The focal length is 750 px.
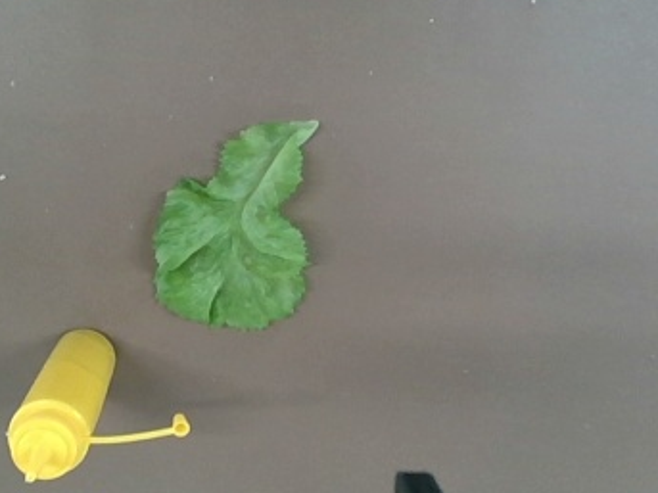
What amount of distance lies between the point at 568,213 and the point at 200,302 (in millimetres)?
281

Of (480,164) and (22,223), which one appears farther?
(480,164)

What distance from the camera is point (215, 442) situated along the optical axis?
0.581 metres

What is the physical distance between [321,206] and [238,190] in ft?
0.206

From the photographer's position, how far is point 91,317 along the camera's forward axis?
547 millimetres

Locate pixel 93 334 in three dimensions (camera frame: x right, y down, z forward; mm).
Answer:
(-176, 66, 540)

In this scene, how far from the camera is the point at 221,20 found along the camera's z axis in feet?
1.682

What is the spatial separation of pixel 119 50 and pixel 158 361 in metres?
0.234

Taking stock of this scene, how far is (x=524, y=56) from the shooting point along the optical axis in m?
0.546

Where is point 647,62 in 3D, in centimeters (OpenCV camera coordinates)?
(22.6, -13.3, 55.8)

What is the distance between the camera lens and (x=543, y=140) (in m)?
0.561

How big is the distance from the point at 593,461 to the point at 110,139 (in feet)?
1.485

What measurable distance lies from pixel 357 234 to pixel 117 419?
23.4cm

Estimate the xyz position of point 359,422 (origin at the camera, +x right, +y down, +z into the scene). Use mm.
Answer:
(22, 137, 592)

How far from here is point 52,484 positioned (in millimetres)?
572

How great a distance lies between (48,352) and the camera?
0.549 metres

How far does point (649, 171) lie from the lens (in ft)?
1.888

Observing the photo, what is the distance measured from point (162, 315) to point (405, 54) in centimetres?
26.2

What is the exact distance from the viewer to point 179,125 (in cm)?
52.5

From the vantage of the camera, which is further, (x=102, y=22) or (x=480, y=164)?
(x=480, y=164)

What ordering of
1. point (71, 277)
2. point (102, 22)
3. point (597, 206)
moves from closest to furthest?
point (102, 22) → point (71, 277) → point (597, 206)

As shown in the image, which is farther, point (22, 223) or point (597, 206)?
point (597, 206)

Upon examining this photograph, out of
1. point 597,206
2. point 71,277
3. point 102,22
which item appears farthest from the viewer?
point 597,206
